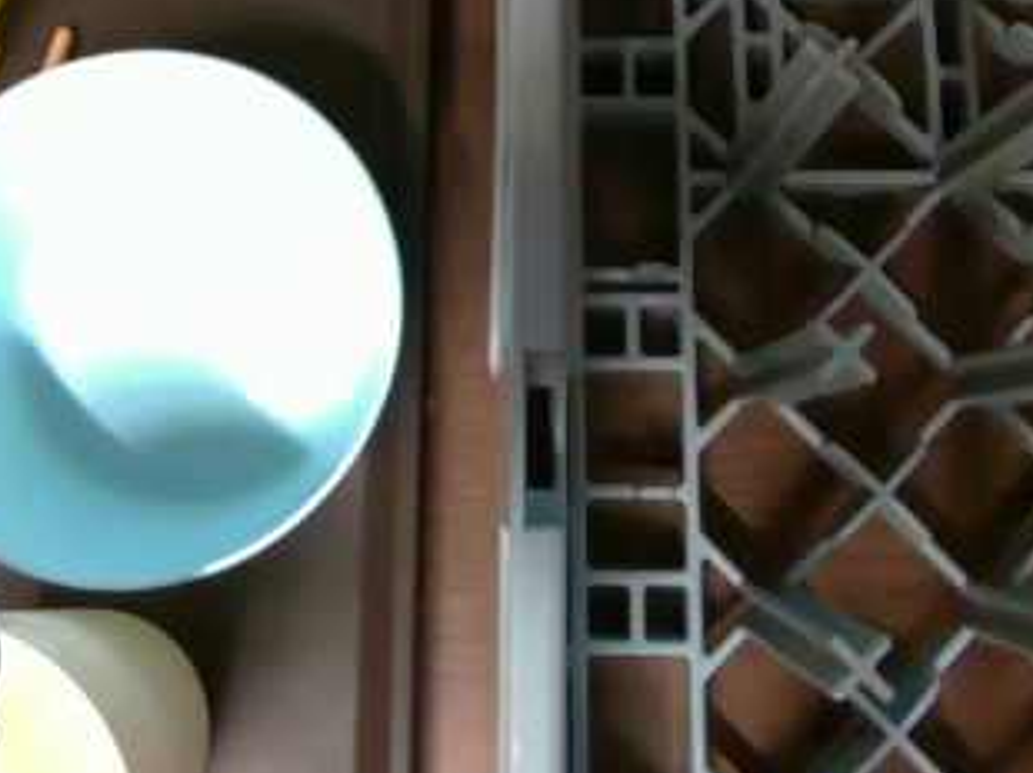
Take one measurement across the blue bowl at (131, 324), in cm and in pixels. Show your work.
True size ≈ 11.9 cm
Opposite edges: (134, 51), (134, 591)
Size in the image = 591 - 51 = 540 px
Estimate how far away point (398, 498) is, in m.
0.271
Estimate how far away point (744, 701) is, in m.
0.259
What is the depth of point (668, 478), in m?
0.263
